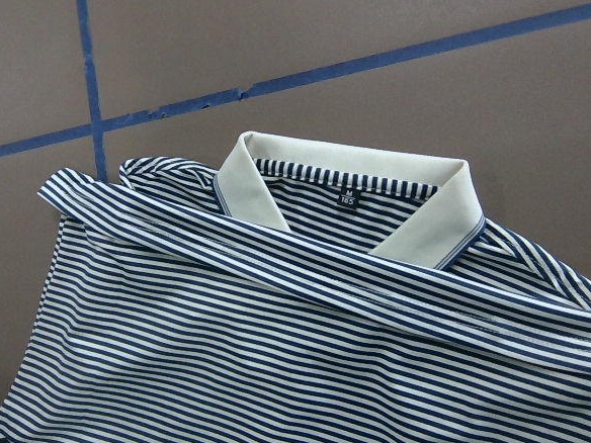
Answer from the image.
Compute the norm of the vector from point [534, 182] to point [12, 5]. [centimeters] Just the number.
44.8
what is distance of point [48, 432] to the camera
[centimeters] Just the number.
35.1
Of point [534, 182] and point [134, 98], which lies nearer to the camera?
point [534, 182]
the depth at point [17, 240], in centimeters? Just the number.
38.9
